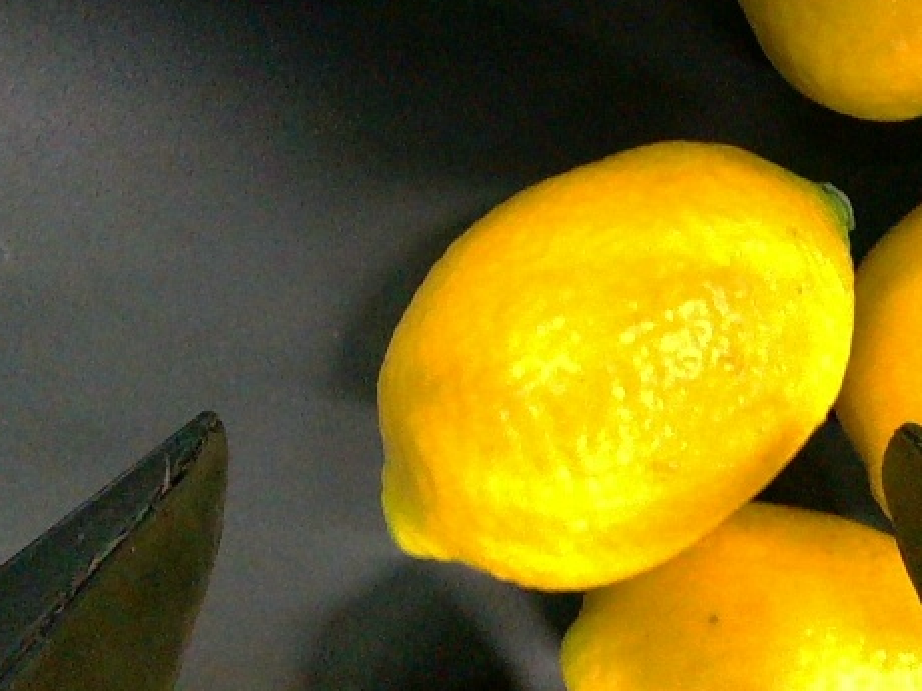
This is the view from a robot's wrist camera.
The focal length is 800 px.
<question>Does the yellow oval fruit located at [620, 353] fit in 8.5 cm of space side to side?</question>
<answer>yep</answer>
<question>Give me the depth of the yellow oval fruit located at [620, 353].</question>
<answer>10.1 cm</answer>
